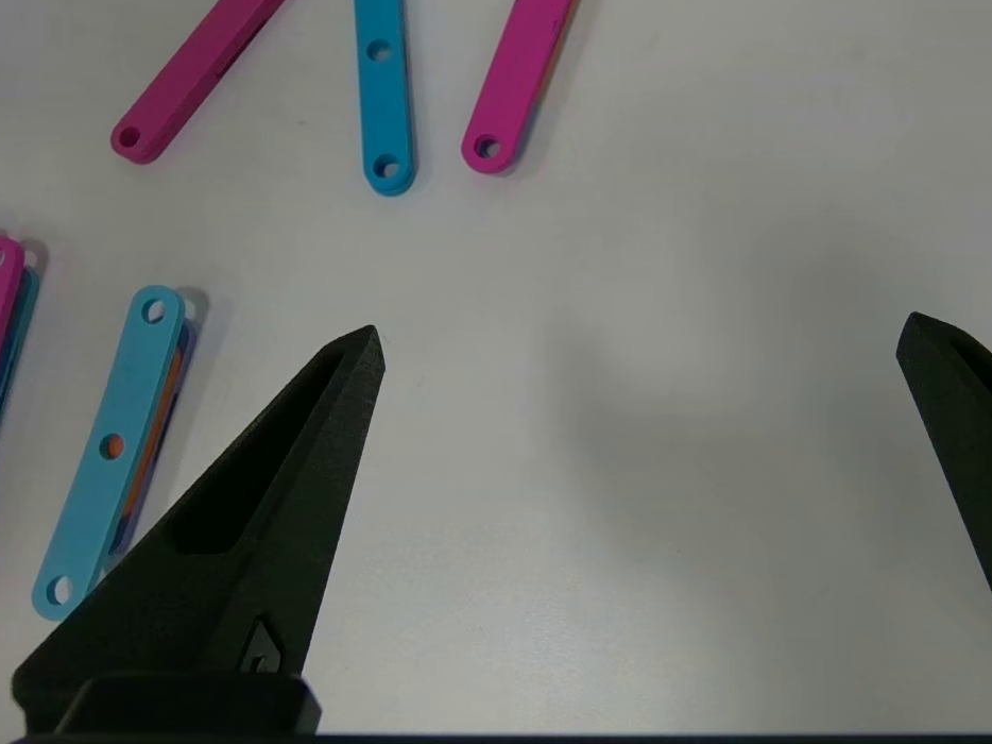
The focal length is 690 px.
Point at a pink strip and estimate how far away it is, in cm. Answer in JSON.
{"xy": [537, 19], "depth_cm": 25.4}
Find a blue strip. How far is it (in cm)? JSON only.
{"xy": [85, 529], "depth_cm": 23.5}
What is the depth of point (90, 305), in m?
0.267
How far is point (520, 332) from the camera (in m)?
0.244
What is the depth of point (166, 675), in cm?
6.3
